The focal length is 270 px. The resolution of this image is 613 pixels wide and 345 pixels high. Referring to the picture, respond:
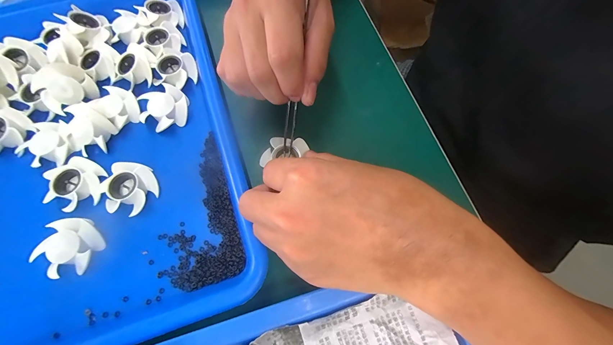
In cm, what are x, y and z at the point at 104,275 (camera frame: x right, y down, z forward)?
(-16.1, 8.2, 21.3)

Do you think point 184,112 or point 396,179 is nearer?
point 396,179

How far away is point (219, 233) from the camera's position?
22.1 cm

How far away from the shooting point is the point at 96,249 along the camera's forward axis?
0.21 metres

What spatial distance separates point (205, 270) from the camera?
8.30 inches

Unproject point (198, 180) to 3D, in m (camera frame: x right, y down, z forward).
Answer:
(-0.095, 0.007, 0.236)

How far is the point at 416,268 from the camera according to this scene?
13.3cm

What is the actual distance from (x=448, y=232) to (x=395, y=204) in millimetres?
28

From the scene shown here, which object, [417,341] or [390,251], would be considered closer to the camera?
[390,251]

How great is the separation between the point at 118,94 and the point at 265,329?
0.795 ft

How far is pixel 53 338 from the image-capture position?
0.20m

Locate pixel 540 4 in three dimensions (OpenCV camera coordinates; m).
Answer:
(0.172, -0.123, 0.196)

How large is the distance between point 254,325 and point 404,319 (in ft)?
0.33

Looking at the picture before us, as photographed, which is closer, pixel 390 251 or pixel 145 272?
pixel 390 251

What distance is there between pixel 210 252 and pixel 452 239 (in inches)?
6.90

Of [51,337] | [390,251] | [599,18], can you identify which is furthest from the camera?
[51,337]

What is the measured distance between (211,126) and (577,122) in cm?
29.0

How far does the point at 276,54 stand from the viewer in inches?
6.43

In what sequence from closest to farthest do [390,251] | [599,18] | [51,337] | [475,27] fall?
[390,251], [599,18], [51,337], [475,27]

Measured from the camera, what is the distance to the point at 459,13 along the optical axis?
0.827ft

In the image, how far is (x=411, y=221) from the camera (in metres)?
0.13

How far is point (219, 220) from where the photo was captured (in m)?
0.22

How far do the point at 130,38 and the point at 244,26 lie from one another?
181mm
